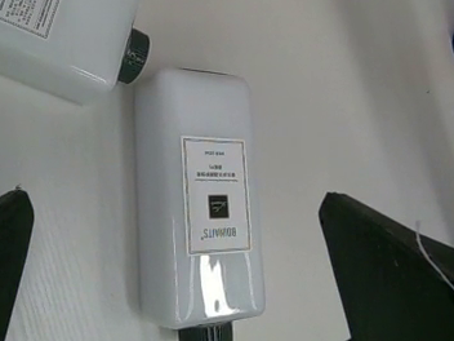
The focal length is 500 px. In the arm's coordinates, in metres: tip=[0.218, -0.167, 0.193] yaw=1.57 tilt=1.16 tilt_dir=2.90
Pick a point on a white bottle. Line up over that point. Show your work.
White bottle: at (199, 189)
Where the gripper would land: (32, 231)
Offset right in the picture ≈ 0.091 m
Offset up in the picture ≈ 0.028 m
Picture right, in the arm's axes = (cos(yaw), sin(yaw)) = (cos(1.57), sin(1.57)) = (0.001, 1.000)
Picture up, in the arm's axes = (-sin(yaw), cos(yaw)) = (-1.000, 0.001)
Move = offset right × picture right + offset up × picture up = 0.091 × (0.001, 1.000) + 0.028 × (-1.000, 0.001) = (-0.028, 0.091) m
New position = tip + move = (0.218, -0.167) + (-0.028, 0.091) = (0.190, -0.076) m
Distance to move = √((-0.028)² + 0.091²) = 0.095 m
Already lined up (within 0.02 m)? 0.095 ≥ 0.02, so no
